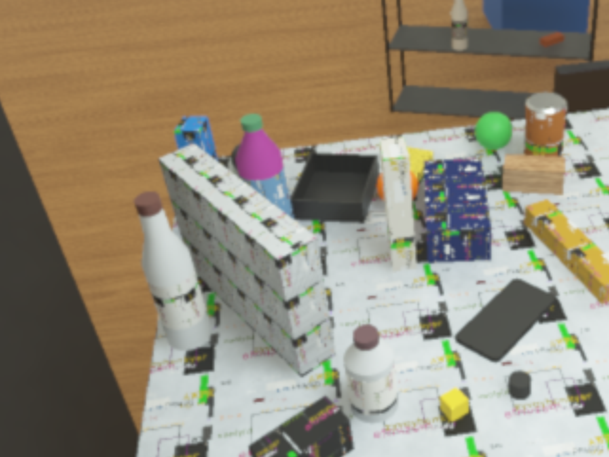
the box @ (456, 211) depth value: 115.3 centimetres
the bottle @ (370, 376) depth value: 90.2 centimetres
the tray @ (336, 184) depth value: 135.7 centimetres
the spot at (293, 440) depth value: 88.4 centimetres
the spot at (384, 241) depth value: 122.3 centimetres
